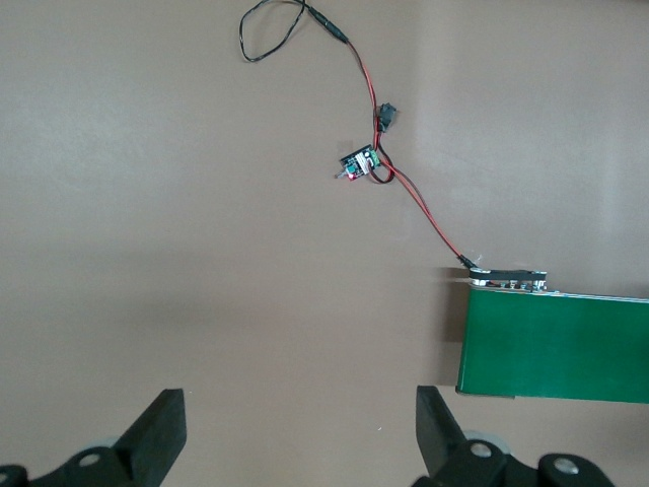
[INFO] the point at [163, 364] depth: 60.5 centimetres.
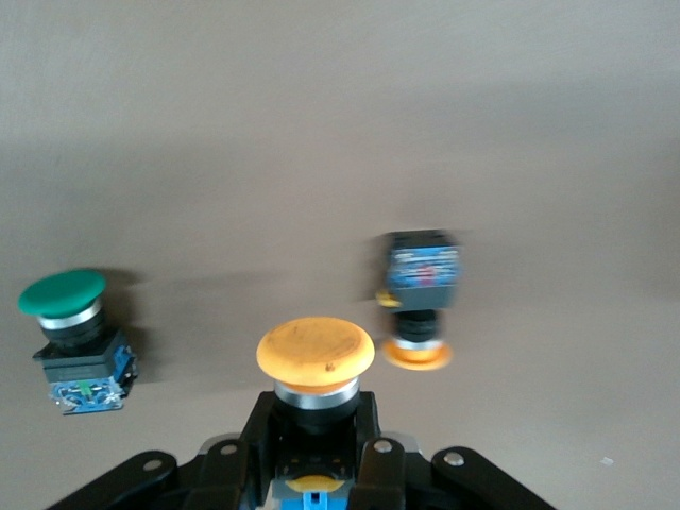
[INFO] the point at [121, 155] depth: 20.8 centimetres.
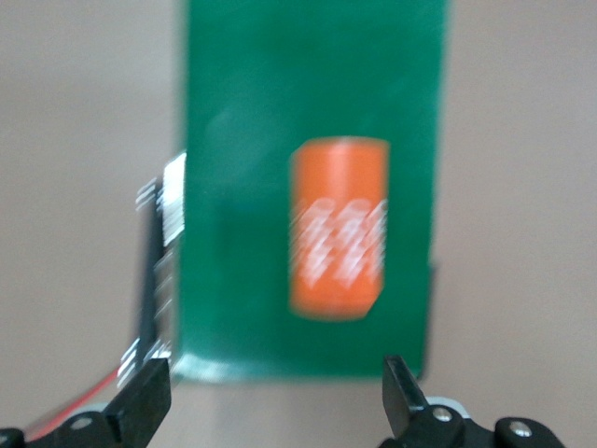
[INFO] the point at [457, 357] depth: 30.0 centimetres.
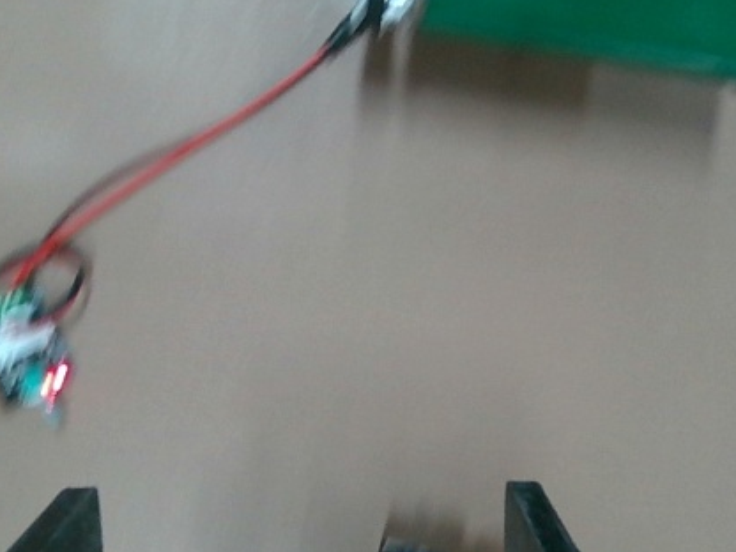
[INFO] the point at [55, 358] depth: 32.4 centimetres.
